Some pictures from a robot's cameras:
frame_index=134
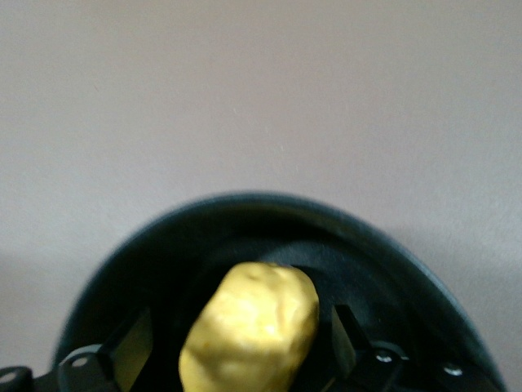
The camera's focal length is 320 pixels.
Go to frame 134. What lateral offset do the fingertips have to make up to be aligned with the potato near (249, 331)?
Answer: right 0.4 cm
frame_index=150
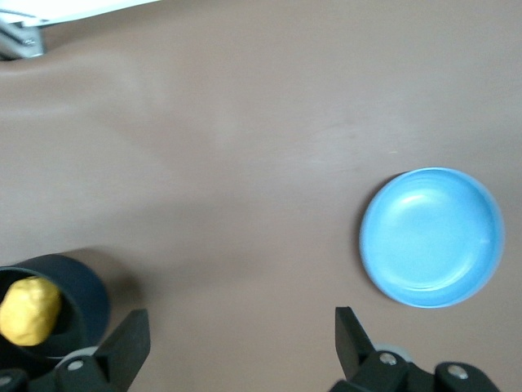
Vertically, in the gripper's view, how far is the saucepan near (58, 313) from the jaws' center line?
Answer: down 13.1 cm
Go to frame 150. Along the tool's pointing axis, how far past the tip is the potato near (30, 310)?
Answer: 22.2 cm
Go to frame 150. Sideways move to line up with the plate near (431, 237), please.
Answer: right 25.5 cm
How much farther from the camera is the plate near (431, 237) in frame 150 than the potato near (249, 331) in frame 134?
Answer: 30.1 cm
